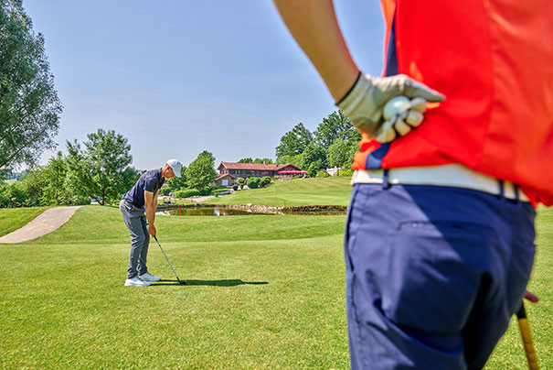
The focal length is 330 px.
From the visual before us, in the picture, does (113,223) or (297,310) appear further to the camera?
(113,223)

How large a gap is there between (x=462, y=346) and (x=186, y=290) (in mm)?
4098

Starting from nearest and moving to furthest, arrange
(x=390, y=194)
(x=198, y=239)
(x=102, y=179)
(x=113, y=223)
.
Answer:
(x=390, y=194)
(x=198, y=239)
(x=113, y=223)
(x=102, y=179)

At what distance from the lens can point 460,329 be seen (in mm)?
828

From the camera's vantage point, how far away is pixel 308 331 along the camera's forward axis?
297 centimetres

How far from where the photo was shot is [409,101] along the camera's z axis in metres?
0.86

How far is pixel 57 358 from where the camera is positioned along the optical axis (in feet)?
8.34

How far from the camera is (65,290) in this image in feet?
14.4

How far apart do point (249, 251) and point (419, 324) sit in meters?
7.16

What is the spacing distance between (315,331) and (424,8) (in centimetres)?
277

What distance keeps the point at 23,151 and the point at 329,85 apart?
25.8 meters

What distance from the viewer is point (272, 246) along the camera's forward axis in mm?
8508

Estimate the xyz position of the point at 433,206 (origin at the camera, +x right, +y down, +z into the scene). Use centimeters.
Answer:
(38, 5, 81)

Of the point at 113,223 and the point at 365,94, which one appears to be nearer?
the point at 365,94

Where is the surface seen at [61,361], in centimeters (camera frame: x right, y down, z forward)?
(-162, 133, 250)

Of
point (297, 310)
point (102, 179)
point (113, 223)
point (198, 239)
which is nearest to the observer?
point (297, 310)

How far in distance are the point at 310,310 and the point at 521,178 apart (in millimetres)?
3012

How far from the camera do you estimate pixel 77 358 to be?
254cm

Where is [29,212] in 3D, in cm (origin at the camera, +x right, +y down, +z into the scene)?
(-1425, 161, 1905)

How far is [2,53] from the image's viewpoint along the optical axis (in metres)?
18.1

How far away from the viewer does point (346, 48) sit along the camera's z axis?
939 millimetres

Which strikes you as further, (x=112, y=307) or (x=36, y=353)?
(x=112, y=307)

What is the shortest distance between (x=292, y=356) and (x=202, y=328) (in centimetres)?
99
